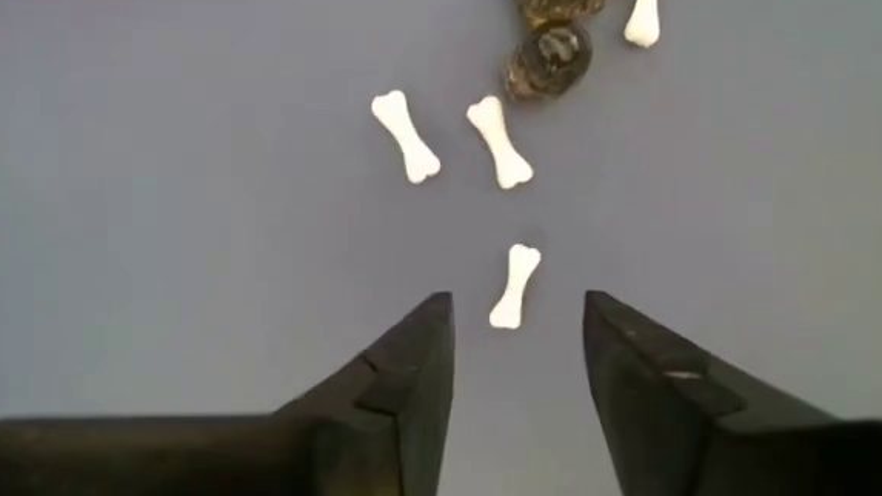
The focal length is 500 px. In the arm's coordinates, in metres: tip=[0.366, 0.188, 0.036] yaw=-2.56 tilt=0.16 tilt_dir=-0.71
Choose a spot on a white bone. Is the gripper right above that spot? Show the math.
White bone: at (514, 285)
Going straight down, the gripper lands at: (517, 272)
Gap right in the picture ≈ -0.001 m
Gap up in the picture ≈ -0.004 m
Picture right, in the arm's axes = (cos(yaw), sin(yaw)) = (cos(-2.56), sin(-2.56)) = (-0.836, -0.549)
Picture up, in the arm's axes = (-sin(yaw), cos(yaw)) = (0.549, -0.836)
Move = gap right × picture right + gap up × picture up = -0.001 × (-0.836, -0.549) + (-0.004) × (0.549, -0.836) = (-0.001, 0.004) m
New position = tip + move = (0.366, 0.188) + (-0.001, 0.004) = (0.365, 0.192) m
Distance to move = √((-0.001)² + 0.004²) = 0.004 m
Lined up (within 0.02 m)? 0.004 < 0.02, so yes
